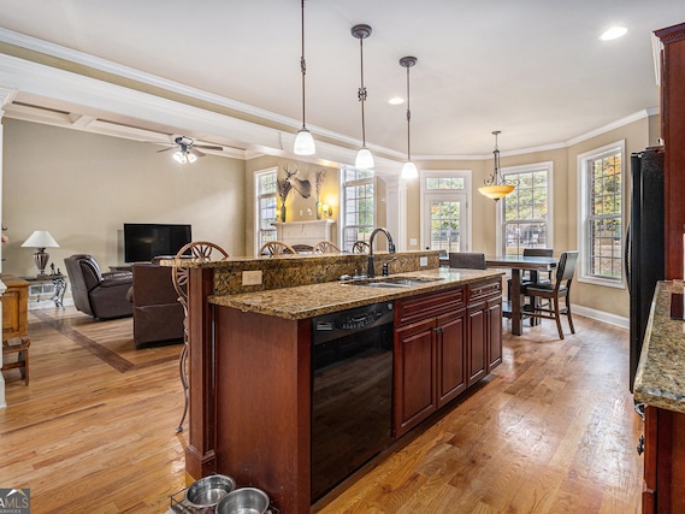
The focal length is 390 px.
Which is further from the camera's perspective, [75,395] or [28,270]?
[28,270]

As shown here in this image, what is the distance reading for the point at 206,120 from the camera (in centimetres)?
413

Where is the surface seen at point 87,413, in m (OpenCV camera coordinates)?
(-1.74, 1.07, 2.65)

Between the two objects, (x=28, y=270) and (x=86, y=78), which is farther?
(x=28, y=270)

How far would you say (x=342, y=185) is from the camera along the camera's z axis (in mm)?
7961

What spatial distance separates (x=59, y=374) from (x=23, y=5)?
286 centimetres

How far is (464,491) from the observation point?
184 centimetres

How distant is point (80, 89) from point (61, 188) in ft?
15.1

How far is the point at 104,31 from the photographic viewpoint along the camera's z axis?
291cm

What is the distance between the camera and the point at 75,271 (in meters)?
5.61

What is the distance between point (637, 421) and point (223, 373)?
2571 mm

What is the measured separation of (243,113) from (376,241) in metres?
3.83

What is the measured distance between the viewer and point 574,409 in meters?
2.70

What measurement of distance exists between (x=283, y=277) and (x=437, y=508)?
53.8 inches

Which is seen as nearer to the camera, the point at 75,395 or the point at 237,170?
the point at 75,395

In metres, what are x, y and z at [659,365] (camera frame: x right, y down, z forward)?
(0.61, 0.21, 0.76)

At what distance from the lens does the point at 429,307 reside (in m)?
2.39

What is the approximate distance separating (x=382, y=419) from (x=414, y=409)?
310 mm

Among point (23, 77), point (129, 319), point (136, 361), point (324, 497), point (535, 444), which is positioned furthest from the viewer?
point (129, 319)

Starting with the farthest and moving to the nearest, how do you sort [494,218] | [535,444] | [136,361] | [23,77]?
[494,218], [136,361], [23,77], [535,444]

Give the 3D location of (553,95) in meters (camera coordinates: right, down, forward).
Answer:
(2.31, -1.77, 4.30)

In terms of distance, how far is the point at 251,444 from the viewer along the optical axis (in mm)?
1760

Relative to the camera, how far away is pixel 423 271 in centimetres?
359
